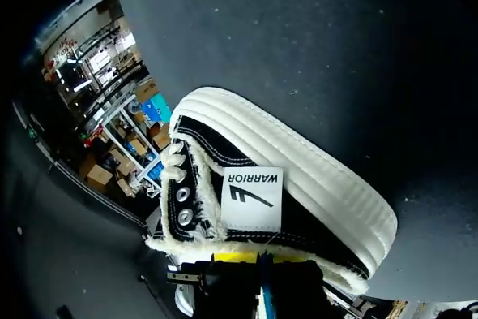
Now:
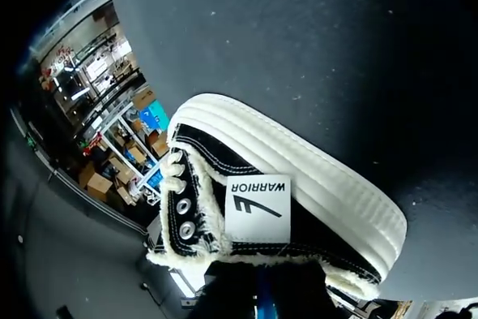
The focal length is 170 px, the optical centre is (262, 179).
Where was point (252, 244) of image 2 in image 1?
[245, 232]
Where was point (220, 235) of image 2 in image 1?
[216, 222]
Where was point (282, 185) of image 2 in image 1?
[275, 177]
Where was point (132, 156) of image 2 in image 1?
[133, 148]
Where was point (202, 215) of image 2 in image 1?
[200, 203]
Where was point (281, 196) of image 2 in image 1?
[273, 187]
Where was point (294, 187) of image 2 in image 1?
[286, 179]
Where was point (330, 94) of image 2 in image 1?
[322, 92]
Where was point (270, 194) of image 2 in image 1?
[263, 185]
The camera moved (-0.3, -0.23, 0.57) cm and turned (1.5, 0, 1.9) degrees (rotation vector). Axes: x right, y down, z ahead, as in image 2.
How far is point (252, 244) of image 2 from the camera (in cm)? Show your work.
In image 1: (245, 232)
Lens distortion: small
With the camera's turn undone = (245, 232) rotated by (-1.5, 0, -1.9) degrees = (247, 237)
Shift in y = 237 - 244 = -7 px, too small to triangulate
Depth by eye ≈ 8.2 cm
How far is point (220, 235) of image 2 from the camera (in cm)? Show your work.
In image 1: (216, 222)
Lens distortion: small
With the camera's turn undone = (216, 222) rotated by (-1.5, 0, -1.9) degrees = (217, 228)
Shift in y = 228 - 235 = -7 px, too small to triangulate
Depth by eye ≈ 8.5 cm
